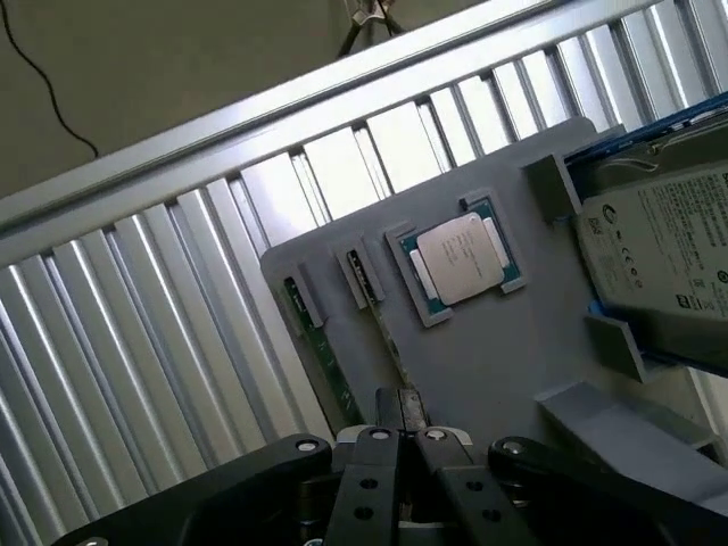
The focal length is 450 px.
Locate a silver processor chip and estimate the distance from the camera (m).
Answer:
[461, 255], 0.245 m

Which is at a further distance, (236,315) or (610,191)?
(236,315)

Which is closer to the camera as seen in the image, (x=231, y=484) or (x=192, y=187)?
(x=231, y=484)

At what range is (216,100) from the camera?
1.061m

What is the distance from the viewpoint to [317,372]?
26.7 cm

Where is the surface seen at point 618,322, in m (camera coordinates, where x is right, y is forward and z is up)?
(0.131, 0.228, -0.023)

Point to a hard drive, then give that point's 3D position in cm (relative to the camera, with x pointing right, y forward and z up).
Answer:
[660,245], at (12.5, 18.7, 1.4)

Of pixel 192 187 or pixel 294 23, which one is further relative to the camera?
pixel 294 23

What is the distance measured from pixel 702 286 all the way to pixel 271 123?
0.229 meters

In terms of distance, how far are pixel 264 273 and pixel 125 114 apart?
1031 millimetres

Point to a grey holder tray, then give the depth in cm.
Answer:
[489, 365], 26.3 cm

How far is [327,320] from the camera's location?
262 mm

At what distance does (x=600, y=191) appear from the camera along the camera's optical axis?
212 mm

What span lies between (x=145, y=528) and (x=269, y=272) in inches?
7.66

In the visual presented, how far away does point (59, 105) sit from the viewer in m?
1.072

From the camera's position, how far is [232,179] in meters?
0.265

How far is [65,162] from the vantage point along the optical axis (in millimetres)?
1074

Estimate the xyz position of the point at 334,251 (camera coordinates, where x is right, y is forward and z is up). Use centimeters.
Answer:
(-1.6, 25.9, 1.5)

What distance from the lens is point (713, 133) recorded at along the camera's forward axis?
0.466 ft

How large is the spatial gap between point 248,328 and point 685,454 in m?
0.218
